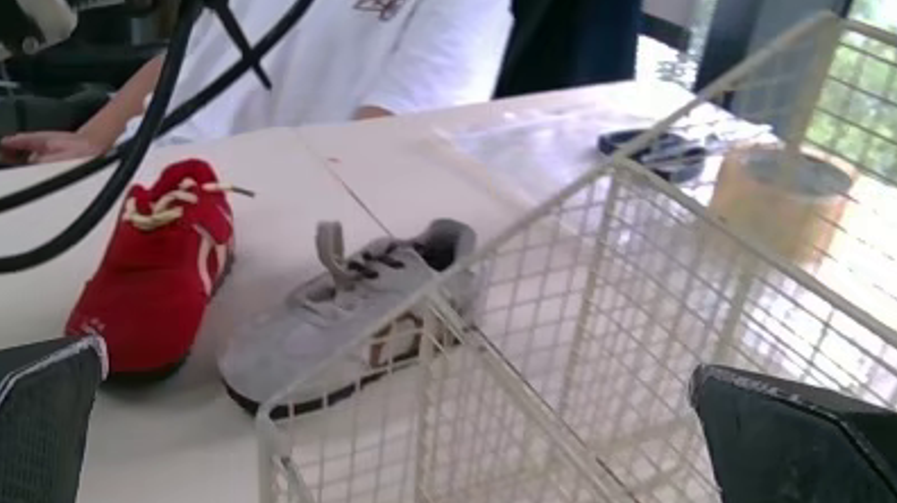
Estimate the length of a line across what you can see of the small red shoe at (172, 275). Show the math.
True size: about 6.5 cm
Edges: (108, 244), (214, 296)
Size in the image = sqrt((214 - 108)^2 + (296 - 244)^2) = 118 px
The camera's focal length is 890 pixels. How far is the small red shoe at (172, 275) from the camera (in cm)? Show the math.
Distance = focal length * true size / size in the image = 890 * 6.5 / 118 = 49.0 cm
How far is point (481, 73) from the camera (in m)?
0.888
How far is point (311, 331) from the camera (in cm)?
44.4
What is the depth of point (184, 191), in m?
0.510
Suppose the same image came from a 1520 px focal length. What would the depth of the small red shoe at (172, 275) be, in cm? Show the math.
Distance = focal length * true size / size in the image = 1520 * 6.5 / 118 = 83.7 cm
